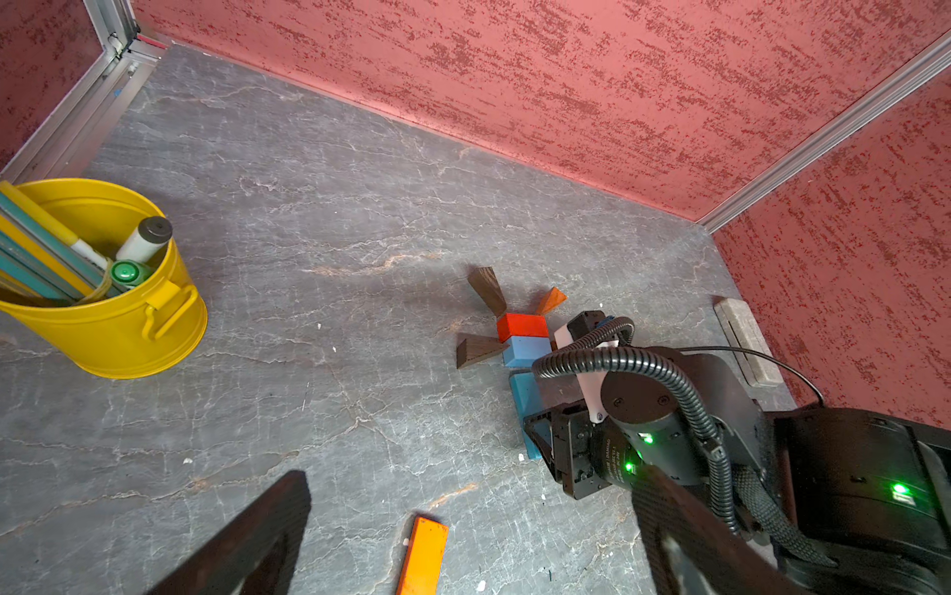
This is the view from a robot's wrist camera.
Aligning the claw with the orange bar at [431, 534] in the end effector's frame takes 0.04 m to the left and 0.22 m down.
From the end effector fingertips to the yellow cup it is 0.27 m.
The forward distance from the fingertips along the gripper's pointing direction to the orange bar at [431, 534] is 0.11 m.
